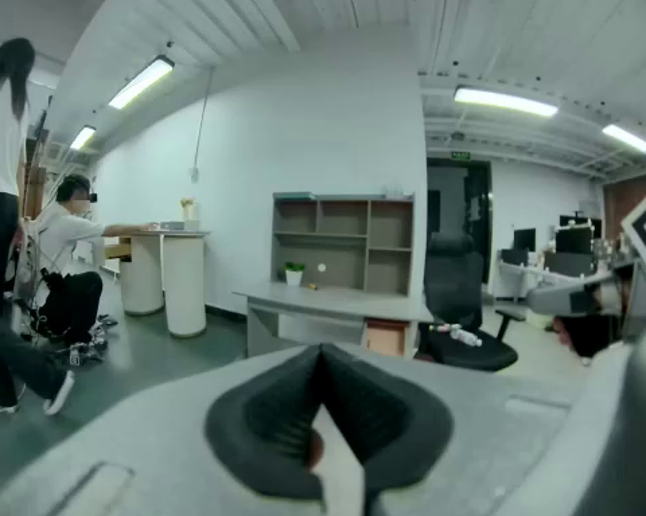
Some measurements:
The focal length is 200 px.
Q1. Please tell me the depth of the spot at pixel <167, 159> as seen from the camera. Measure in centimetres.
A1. About 179.1cm.

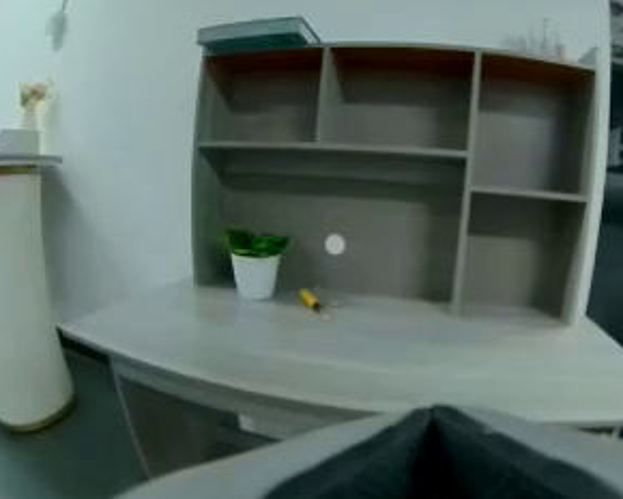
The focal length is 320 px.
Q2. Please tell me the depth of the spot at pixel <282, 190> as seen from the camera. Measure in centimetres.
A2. About 85.0cm.

